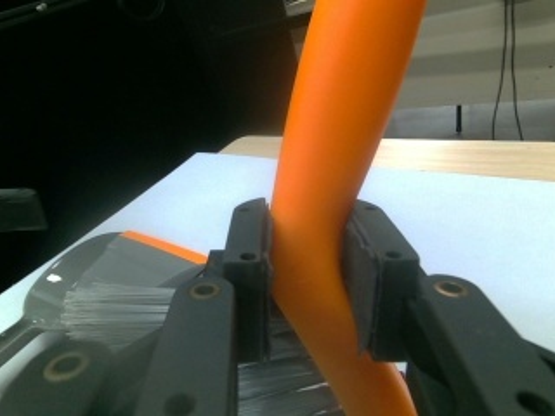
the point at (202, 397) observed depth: 1.8 in
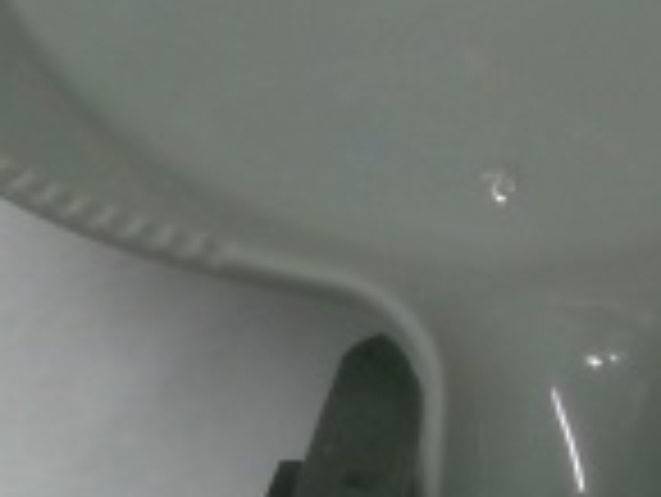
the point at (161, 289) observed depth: 6.0 in
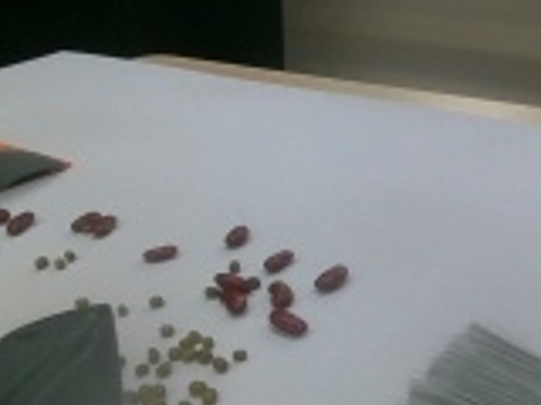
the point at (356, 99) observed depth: 20.5 in
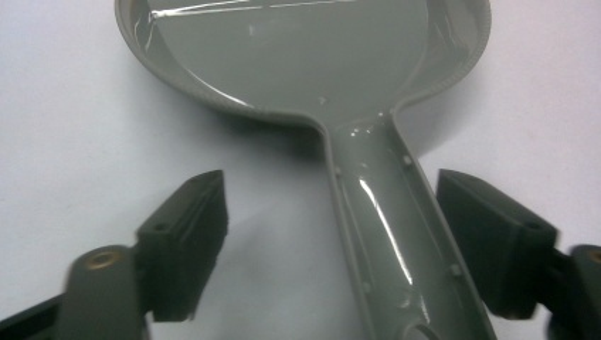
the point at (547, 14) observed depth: 7.5 in
